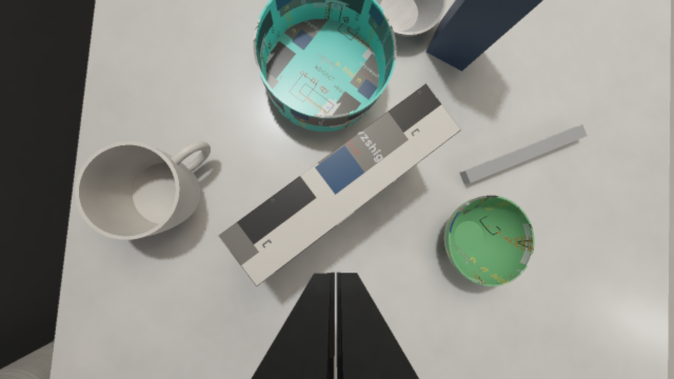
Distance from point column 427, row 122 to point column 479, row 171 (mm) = 168
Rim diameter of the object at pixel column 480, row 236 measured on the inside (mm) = 102
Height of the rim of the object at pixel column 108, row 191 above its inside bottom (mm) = 77
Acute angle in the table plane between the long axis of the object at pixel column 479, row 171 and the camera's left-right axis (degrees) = 21
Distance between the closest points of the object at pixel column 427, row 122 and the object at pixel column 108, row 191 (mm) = 60
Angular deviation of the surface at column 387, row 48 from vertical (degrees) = 1
